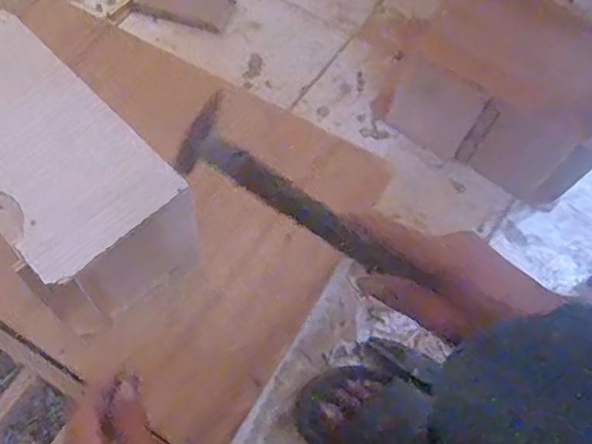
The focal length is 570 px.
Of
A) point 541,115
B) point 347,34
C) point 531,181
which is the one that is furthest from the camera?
point 347,34

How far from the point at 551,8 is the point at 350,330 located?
1.216 feet

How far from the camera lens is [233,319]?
523mm

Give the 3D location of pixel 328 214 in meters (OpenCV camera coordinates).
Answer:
(0.021, -0.005, 0.402)

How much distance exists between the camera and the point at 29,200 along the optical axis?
406 millimetres

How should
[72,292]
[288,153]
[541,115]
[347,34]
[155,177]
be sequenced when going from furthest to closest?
[347,34], [541,115], [288,153], [72,292], [155,177]

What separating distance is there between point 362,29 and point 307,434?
57.2cm

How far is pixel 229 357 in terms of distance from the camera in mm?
510

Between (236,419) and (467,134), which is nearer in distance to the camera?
(236,419)

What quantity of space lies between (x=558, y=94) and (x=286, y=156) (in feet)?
0.931

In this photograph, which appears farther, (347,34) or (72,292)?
(347,34)

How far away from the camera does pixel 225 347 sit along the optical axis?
513 mm

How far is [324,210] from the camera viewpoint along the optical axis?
40.2cm

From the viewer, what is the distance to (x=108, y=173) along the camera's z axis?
42.5 centimetres

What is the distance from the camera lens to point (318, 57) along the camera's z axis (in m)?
0.837

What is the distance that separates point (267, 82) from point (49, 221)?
474 mm

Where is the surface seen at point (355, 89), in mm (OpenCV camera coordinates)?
(79, -184, 820)

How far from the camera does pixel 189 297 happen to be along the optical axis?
518 millimetres

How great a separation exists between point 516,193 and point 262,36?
411mm

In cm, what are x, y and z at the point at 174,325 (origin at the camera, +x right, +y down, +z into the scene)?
(-11.1, 9.5, 50.7)

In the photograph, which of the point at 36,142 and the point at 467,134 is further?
the point at 467,134

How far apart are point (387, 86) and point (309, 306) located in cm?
36.5

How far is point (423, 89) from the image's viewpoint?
73.3 centimetres
